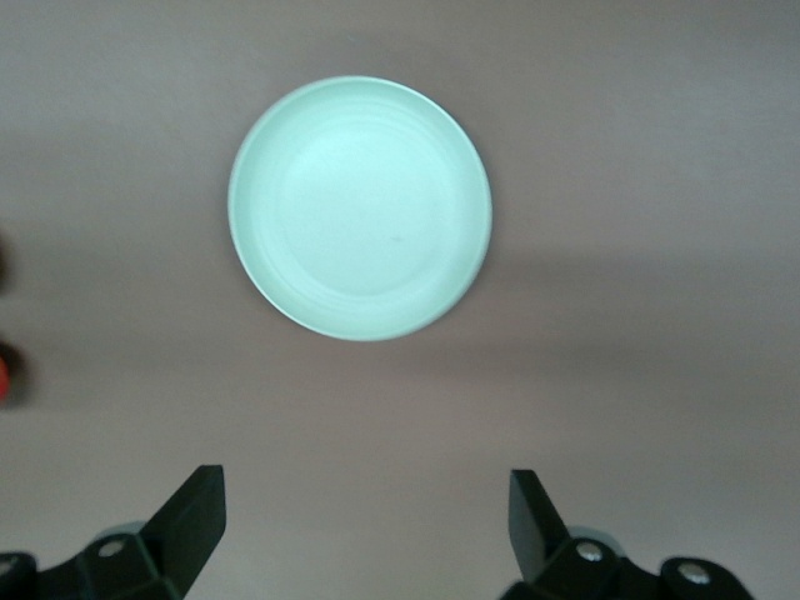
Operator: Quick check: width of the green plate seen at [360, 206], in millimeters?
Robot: Looks like 228 millimeters.
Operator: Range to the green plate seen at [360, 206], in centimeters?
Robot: I'd estimate 44.1 centimeters.
